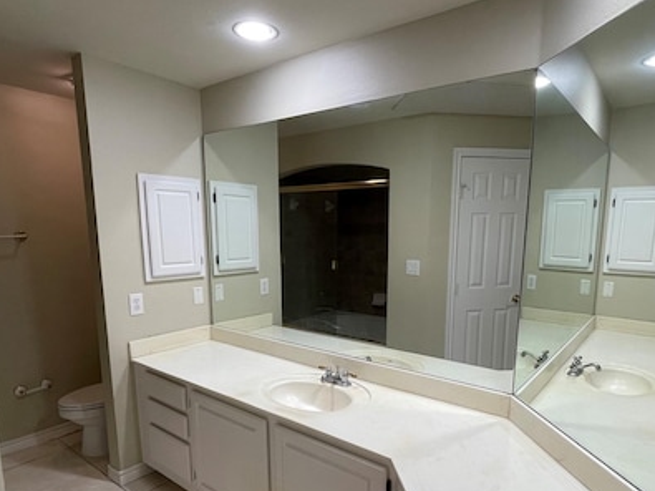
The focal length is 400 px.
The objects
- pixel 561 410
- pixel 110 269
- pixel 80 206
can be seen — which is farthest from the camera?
pixel 80 206

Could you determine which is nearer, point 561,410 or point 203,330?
point 561,410

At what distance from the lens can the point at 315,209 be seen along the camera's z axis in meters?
2.36

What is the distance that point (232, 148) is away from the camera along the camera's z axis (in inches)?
102

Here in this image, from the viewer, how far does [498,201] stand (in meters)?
1.67

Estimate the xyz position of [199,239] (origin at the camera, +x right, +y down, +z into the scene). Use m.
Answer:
(-0.78, -0.01, 2.59)

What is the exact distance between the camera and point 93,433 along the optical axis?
257cm

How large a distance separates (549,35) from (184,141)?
1947 mm

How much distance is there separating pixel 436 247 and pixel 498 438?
35.1 inches

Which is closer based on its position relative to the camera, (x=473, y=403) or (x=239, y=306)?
(x=473, y=403)

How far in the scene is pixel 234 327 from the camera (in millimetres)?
2589

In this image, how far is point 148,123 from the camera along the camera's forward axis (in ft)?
7.81

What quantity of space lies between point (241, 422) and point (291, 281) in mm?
956

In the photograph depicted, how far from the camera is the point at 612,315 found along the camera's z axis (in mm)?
1260

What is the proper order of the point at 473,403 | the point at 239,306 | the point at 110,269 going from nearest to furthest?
the point at 473,403 < the point at 110,269 < the point at 239,306

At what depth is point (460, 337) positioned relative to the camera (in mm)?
1774

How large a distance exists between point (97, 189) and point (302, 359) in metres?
1.36

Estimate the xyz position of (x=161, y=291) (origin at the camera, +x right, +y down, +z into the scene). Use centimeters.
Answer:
(-96, 29, 243)

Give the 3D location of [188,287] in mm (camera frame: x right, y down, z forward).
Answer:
(-850, 289, 2543)

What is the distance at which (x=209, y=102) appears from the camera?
2.56m

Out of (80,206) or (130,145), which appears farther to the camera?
(80,206)

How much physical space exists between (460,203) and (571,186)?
1.48 feet

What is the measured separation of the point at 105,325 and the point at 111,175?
31.5 inches
